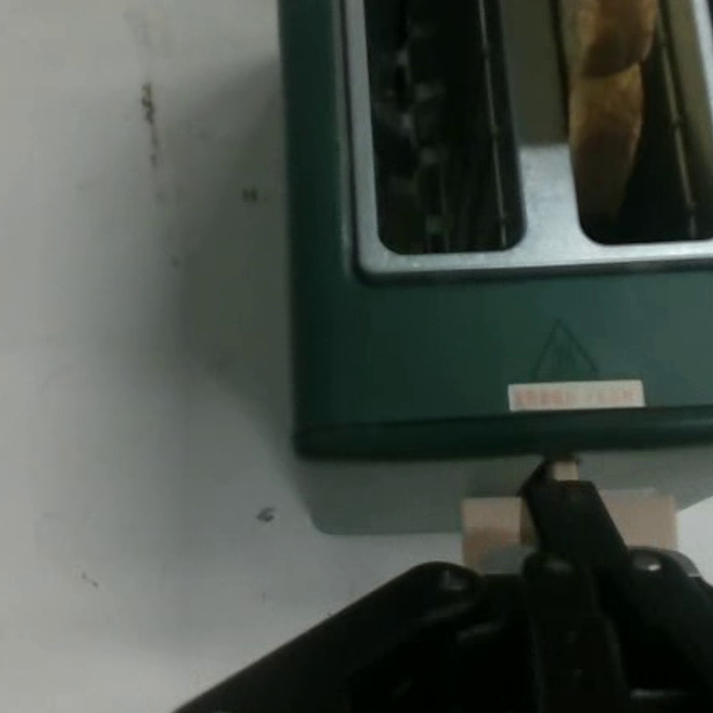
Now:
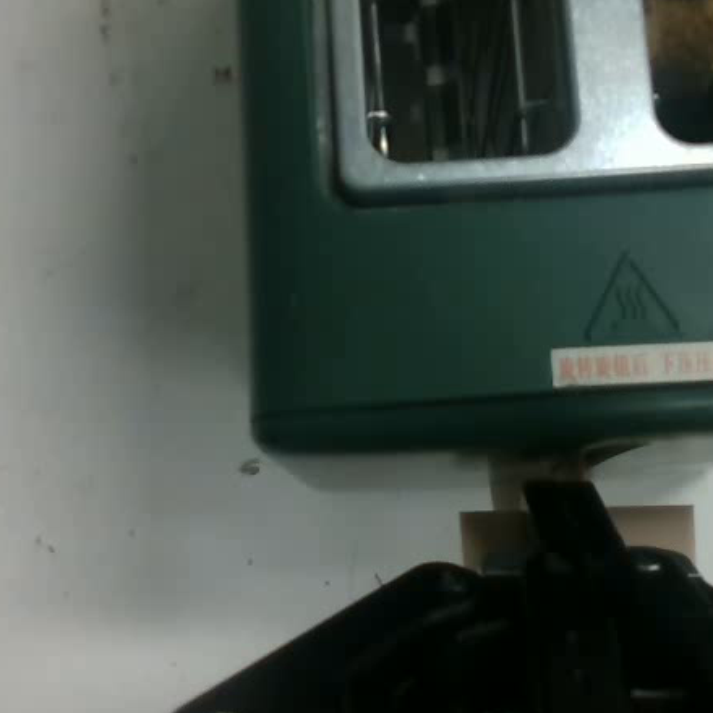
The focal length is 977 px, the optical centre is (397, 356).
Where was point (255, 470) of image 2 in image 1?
[270, 518]
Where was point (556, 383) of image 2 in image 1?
[512, 408]
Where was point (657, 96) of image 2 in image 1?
[580, 212]
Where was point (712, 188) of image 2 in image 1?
[620, 275]
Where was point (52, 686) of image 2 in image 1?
[91, 704]
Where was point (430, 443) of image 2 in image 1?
[421, 453]
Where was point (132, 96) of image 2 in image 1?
[174, 211]
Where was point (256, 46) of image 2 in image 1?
[300, 174]
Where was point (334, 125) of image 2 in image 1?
[355, 228]
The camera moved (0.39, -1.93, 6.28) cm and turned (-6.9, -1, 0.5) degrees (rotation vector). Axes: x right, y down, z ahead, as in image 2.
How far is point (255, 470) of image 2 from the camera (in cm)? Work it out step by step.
Same point in image 1: (270, 518)
Lens distortion: small
With the camera's turn undone = (270, 518) rotated by (6.9, 1, -0.5) degrees = (290, 400)
Shift in y = 400 - 470 = -70 px
Pixels from centre = 400 - 356 = 44 px
Depth = (focal length * move down - pixels from centre * move ahead) / shift = (977 * (-1.93) - 44 * 6.28) / (-70) = (-1885.61 - 276.32) / (-70) = -2161.93 / (-70) = 30.9 cm
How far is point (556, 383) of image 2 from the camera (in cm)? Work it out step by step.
Same point in image 1: (512, 408)
Lens distortion: small
With the camera's turn undone = (512, 408) rotated by (6.9, 1, -0.5) degrees = (529, 289)
Shift in y = 289 - 383 = -94 px
Pixels from centre = 289 - 356 = -67 px
Depth = (focal length * move down - pixels from centre * move ahead) / shift = (977 * (-1.93) - (-67) * 6.28) / (-94) = (-1885.61 - (-420.76)) / (-94) = -1464.85 / (-94) = 15.6 cm
